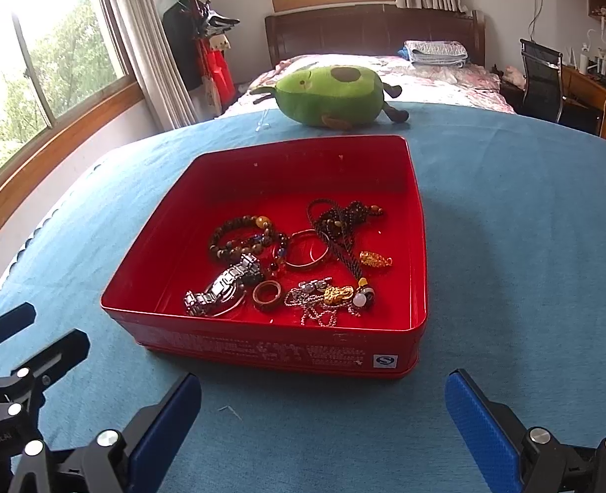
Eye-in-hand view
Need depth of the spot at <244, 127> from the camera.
It's 22.9 inches away.
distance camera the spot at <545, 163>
Estimated at 13.5 inches.
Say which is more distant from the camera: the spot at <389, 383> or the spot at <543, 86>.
That would be the spot at <543, 86>.
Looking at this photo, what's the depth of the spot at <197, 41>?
I'd say 71.4 inches.
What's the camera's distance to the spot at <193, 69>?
The camera is 76.3 inches from the spot at <193, 69>.
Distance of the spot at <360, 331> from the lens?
6.1 inches.
